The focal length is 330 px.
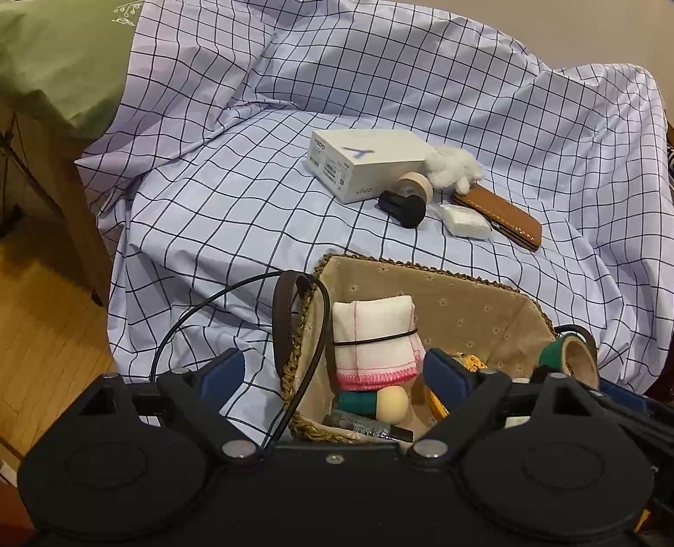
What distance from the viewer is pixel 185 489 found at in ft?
0.14

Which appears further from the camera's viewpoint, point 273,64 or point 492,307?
point 273,64

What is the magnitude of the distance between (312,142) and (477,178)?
9.56 inches

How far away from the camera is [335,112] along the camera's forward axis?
1.902ft

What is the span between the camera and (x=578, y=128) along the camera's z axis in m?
0.46

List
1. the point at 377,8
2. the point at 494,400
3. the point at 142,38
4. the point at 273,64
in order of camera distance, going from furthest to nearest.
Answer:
the point at 273,64
the point at 377,8
the point at 142,38
the point at 494,400

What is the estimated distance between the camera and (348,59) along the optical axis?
0.49 m

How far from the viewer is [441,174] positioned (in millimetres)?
400

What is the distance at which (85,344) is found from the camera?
0.72 m

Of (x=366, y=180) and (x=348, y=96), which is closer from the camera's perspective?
(x=366, y=180)

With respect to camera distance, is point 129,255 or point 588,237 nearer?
point 129,255

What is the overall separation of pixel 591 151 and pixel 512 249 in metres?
0.35

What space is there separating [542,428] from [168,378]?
4.12 inches

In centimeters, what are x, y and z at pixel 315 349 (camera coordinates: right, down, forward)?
(-1.6, 5.6, 23.2)

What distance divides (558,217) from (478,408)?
0.54 m

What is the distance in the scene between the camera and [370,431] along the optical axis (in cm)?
22.7

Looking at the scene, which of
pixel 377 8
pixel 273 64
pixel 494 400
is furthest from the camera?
pixel 273 64

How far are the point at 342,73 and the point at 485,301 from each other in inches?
18.21

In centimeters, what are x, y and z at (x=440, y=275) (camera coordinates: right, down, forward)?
(10.1, 0.1, 30.6)

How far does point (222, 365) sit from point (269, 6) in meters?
0.67

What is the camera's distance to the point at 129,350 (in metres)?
0.34

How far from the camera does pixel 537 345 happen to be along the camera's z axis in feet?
0.89

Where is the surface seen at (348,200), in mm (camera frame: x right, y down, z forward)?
(14, -87, 380)
